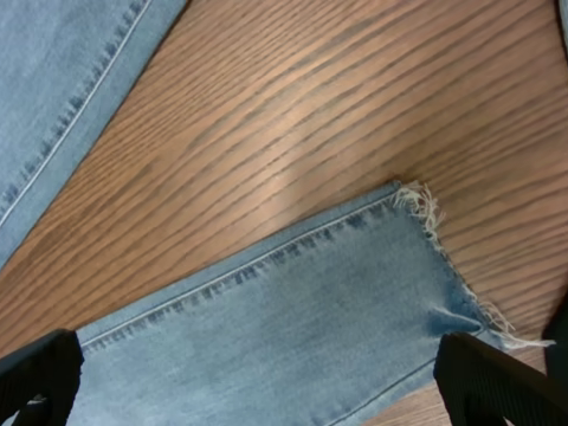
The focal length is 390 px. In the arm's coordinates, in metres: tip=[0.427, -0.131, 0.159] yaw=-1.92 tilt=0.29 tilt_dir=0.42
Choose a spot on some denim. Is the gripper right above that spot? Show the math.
Denim: pixel (10, 81)
Going straight down, the gripper lands at: (310, 210)
Offset right in the image: about -0.227 m
Offset up in the image: about 0.086 m
Image right, in the arm's axes = (cos(yaw), sin(yaw)) = (cos(-1.92), sin(-1.92)) = (-0.342, -0.940)
Image up, in the arm's axes = (-sin(yaw), cos(yaw)) = (0.940, -0.342)
Move = offset right * image right + offset up * image up = -0.227 * (-0.342, -0.940) + 0.086 * (0.940, -0.342) = (0.158, 0.184) m
Goal = tip + move = (0.427, -0.131) + (0.158, 0.184) = (0.585, 0.053) m
Length of the move = sqrt(0.158^2 + 0.184^2) = 0.243 m
Lined up (within 0.02 m)? 0.243 >= 0.02, so no
